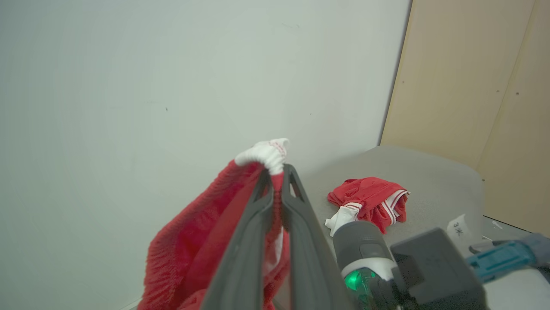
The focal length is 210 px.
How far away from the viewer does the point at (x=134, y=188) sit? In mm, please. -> approx. 480 mm
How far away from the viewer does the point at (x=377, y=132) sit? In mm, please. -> approx. 1438 mm
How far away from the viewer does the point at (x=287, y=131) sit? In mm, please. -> approx. 791 mm
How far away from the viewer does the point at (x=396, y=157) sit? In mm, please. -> approx. 1021 mm
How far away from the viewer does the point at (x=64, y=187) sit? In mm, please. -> approx. 386 mm
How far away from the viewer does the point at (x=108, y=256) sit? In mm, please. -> approx. 482 mm
